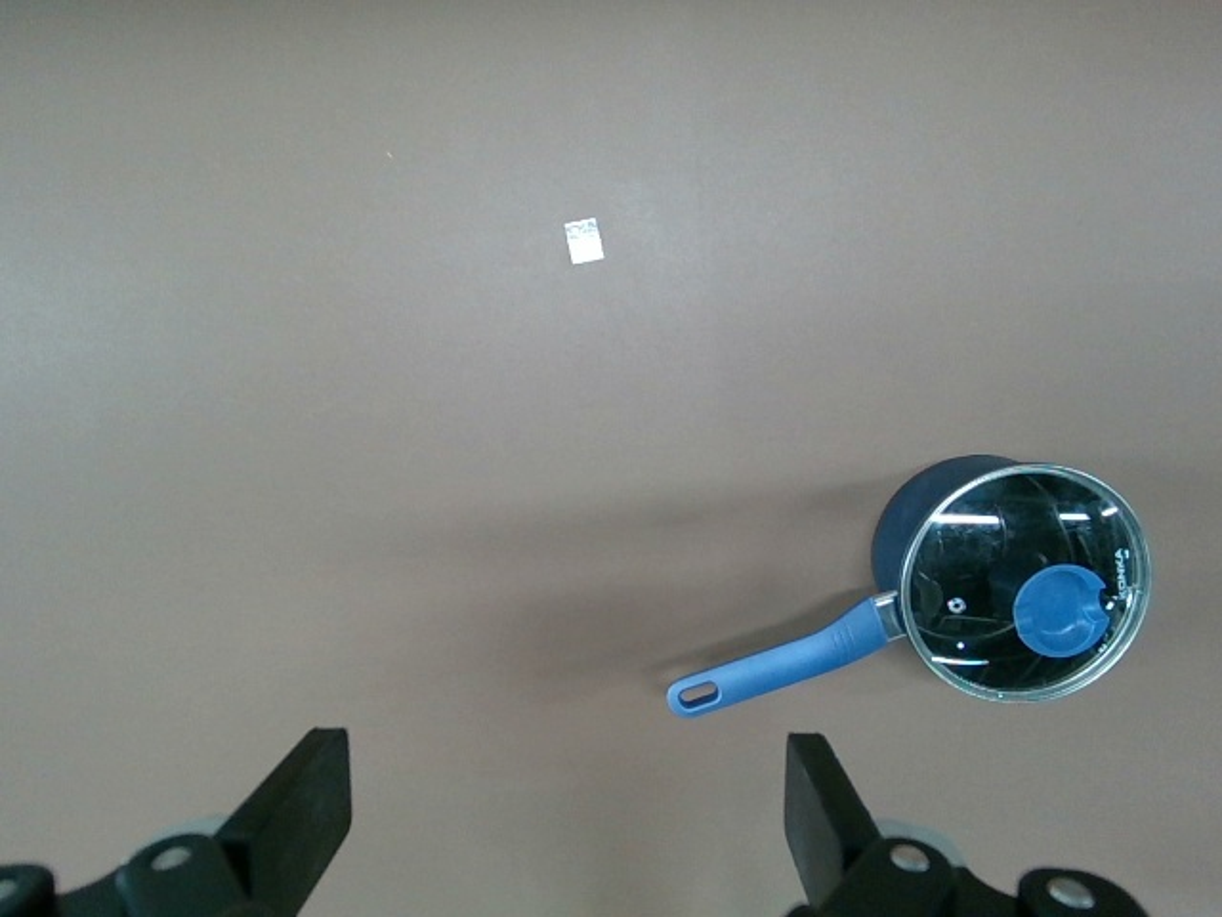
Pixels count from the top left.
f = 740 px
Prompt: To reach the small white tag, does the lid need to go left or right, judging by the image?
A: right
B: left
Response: B

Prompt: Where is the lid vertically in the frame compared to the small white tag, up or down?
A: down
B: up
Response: A

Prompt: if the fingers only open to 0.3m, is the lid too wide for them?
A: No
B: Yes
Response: A

